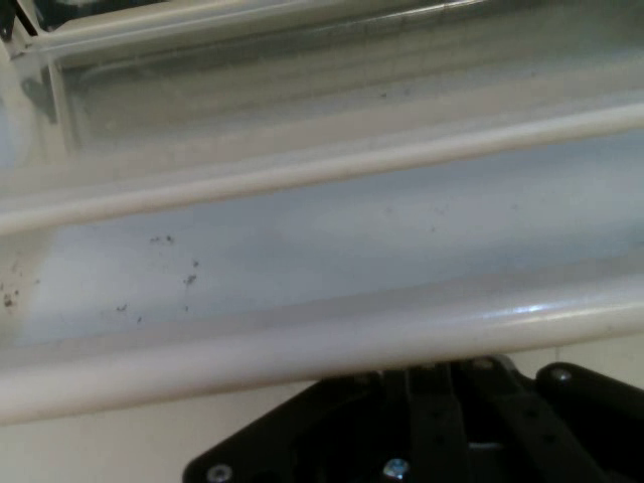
- If I'm looking through this camera, how far away is pixel <613, 186>?
1: 844 millimetres 2: 520 millimetres 3: 197 millimetres 4: 320 millimetres
- 4
- If I'm looking through this camera, how far away is pixel <548, 170>?
1: 193 millimetres 2: 332 millimetres
- 2
- If I'm looking through this camera, how far away is pixel <208, 54>?
1: 405 millimetres 2: 215 millimetres
- 1
